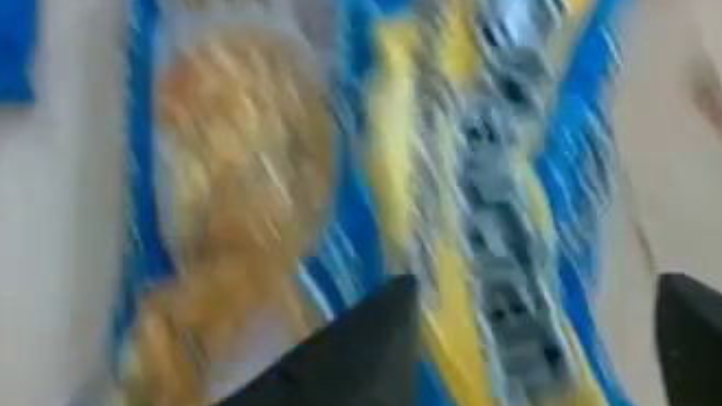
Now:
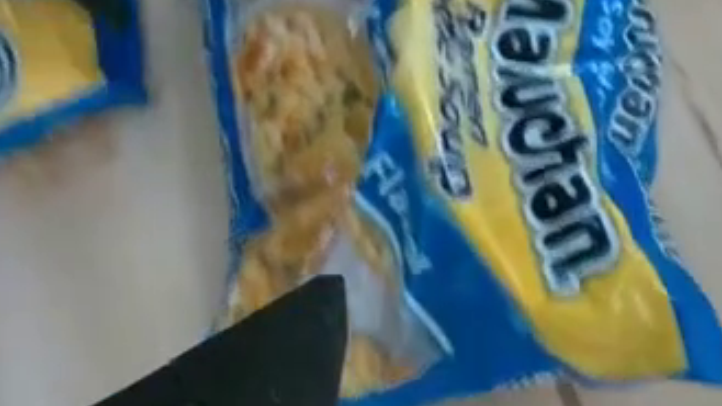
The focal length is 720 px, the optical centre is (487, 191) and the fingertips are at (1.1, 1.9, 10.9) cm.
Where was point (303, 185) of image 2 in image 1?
[227, 240]
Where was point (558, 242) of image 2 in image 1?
[507, 349]
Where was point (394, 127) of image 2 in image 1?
[357, 202]
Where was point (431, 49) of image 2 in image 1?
[406, 122]
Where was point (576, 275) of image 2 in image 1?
[523, 385]
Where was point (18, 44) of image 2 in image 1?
out of view
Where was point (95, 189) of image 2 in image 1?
out of view
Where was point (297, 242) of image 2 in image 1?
[212, 305]
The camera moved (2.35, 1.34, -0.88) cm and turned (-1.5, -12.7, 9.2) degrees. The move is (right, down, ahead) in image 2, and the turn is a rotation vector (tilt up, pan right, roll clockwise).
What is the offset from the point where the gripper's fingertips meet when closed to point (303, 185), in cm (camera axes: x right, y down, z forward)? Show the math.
Same point in image 1: (227, 240)
Lens distortion: small
Corrected for the turn = (227, 240) rotated by (1.5, 12.7, -9.2) degrees = (405, 245)
Shift in x = 405 - 303 = 102 px
Pixels from centre = 405 - 487 = -82 px
Depth = (focal length * move right - pixels from centre * move ahead) / shift = (720 * 2.35 - (-82) * (-0.88)) / 102 = (1692 - 72.16) / 102 = 1619.84 / 102 = 15.9 cm
Right of the camera = (x - centre x) * depth / focal length = (303 - 487) * 15.9 / 720 = -4.1 cm
Down from the camera = (y - centre y) * depth / focal length = (185 - 191) * 15.9 / 720 = -0.1 cm
From the fingertips = (right, down, depth) - fingertips = (-4.1, -0.1, 15.9) - (1.1, 1.9, 10.9) = (-5.2, -2.0, 5.0) cm
Between the fingers? no
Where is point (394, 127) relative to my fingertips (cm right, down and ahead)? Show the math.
Same point in image 1: (357, 202)
Lens distortion: small
Corrected for the turn = (357, 202) rotated by (1.5, 12.7, -9.2) degrees = (519, 191)
Shift in x = 519 - 394 = 125 px
Pixels from centre = 519 - 487 = 32 px
Depth = (focal length * move right - pixels from centre * move ahead) / shift = (720 * 2.35 - 32 * (-0.88)) / 125 = (1692 - (-28.16)) / 125 = 1720.16 / 125 = 13.8 cm
Right of the camera = (x - centre x) * depth / focal length = (394 - 487) * 13.8 / 720 = -1.8 cm
Down from the camera = (y - centre y) * depth / focal length = (127 - 191) * 13.8 / 720 = -1.2 cm
From the fingertips = (right, down, depth) - fingertips = (-1.8, -1.2, 13.8) - (1.1, 1.9, 10.9) = (-2.9, -3.1, 2.9) cm
Between the fingers? no
